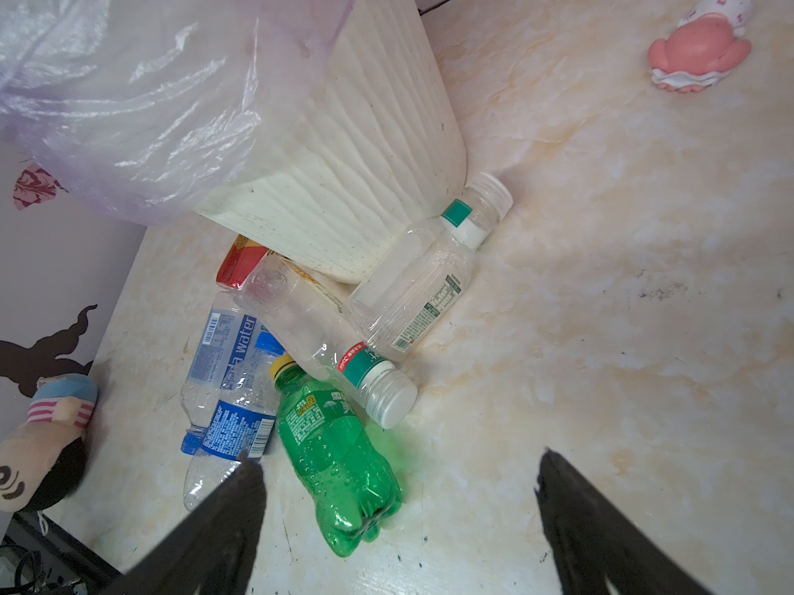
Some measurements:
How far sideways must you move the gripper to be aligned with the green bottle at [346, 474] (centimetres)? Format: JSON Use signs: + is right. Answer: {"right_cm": -4.2}
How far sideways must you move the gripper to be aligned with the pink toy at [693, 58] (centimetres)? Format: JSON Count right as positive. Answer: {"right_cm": 21.4}
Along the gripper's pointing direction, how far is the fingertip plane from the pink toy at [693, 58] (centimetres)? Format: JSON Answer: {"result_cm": 23.1}
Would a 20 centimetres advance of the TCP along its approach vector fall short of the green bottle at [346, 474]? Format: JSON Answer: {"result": false}
